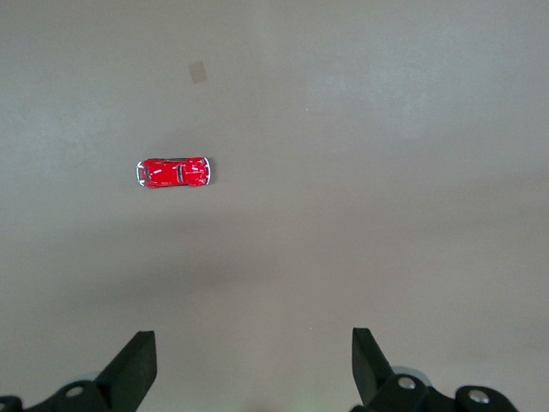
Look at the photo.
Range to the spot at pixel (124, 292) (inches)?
23.0 inches
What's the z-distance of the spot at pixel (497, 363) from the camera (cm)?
61.4 centimeters
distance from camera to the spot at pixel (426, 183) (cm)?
54.6 centimeters
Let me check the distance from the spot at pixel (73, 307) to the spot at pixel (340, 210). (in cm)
50.1 centimeters
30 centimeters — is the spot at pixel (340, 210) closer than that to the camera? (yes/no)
No
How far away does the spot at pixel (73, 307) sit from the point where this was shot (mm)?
589 millimeters
